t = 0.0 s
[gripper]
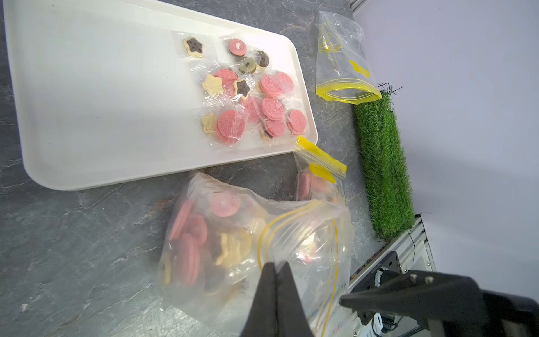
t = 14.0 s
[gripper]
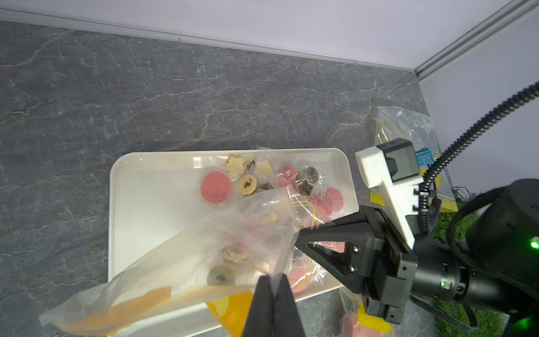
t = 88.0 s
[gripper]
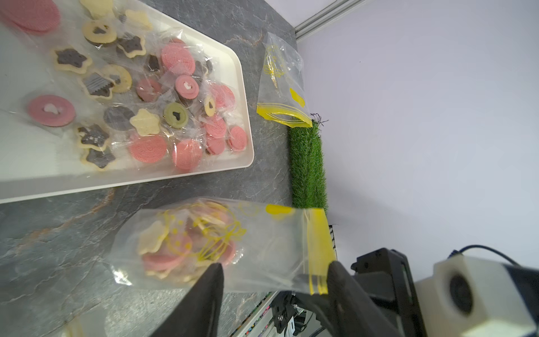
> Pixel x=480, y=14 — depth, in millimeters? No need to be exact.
478 mm from the camera.
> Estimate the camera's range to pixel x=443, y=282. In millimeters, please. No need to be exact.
About 113 mm from the camera.
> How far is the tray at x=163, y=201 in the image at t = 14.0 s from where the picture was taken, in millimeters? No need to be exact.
Maybe 304 mm.
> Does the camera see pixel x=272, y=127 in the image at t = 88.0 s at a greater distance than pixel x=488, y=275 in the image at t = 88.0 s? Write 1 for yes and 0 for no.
1
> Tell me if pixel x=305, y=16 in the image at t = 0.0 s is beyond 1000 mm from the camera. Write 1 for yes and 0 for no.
0
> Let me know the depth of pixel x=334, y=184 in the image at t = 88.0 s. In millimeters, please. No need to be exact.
The camera is 738 mm from pixel x=334, y=184 in the image at t = 88.0 s.
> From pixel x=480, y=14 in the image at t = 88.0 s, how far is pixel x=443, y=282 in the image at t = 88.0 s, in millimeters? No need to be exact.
approx 705 mm
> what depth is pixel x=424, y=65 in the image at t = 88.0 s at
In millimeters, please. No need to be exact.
It's about 549 mm away.
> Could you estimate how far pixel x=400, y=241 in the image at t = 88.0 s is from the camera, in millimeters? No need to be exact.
It's 637 mm away.
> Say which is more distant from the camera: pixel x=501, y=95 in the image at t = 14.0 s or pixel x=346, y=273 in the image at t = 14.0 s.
Pixel x=501, y=95 in the image at t = 14.0 s, I'd say.
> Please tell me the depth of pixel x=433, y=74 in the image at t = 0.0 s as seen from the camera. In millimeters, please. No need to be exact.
Maybe 542 mm.
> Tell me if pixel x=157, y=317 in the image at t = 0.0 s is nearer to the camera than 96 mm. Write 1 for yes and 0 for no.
0
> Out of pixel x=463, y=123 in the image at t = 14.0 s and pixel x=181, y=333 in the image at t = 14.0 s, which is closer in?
Pixel x=181, y=333 in the image at t = 14.0 s is closer to the camera.
